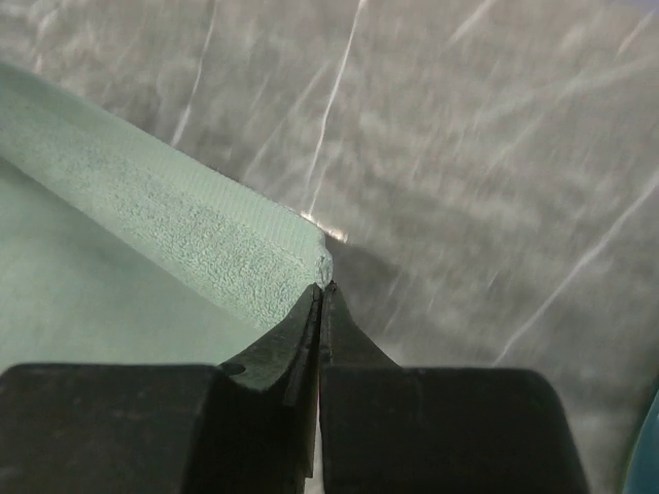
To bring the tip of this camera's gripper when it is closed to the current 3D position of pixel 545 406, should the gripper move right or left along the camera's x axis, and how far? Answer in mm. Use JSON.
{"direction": "right", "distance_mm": 22}

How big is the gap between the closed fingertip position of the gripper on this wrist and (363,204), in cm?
11.9

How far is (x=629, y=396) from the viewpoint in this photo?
0.742 feet

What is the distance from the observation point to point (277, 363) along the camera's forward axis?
0.08 metres

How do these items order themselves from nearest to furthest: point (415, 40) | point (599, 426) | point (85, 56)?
point (599, 426) < point (415, 40) < point (85, 56)

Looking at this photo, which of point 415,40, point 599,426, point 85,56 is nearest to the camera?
point 599,426

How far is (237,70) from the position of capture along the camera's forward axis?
10.90 inches

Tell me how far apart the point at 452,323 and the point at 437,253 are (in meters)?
0.04

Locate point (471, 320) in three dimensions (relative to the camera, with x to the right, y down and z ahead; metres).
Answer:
(0.080, 0.045, 0.242)

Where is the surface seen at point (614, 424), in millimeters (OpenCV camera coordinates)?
(156, 101, 226)

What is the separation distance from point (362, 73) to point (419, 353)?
0.595 feet

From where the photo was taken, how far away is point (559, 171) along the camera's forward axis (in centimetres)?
24.0

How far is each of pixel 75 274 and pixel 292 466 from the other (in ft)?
0.92

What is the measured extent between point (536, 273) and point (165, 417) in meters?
0.24

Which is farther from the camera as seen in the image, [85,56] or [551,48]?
[85,56]

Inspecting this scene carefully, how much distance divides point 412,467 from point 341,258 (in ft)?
0.75

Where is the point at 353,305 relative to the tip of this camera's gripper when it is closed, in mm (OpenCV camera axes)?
(15, 19, 104)

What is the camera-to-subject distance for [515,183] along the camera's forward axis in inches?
9.60

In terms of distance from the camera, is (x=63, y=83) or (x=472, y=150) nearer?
(x=472, y=150)

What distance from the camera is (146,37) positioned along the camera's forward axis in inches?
11.41

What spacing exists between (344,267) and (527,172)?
12.5 cm

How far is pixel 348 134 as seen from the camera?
0.26 m

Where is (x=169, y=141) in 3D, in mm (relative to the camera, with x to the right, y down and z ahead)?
(-117, -73, 281)

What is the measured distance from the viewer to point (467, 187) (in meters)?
0.25

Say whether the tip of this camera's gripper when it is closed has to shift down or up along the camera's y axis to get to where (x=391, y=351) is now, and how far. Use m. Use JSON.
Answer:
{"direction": "down", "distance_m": 0.046}

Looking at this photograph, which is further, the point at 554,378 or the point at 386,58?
the point at 386,58

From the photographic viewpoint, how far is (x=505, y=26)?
0.824 ft
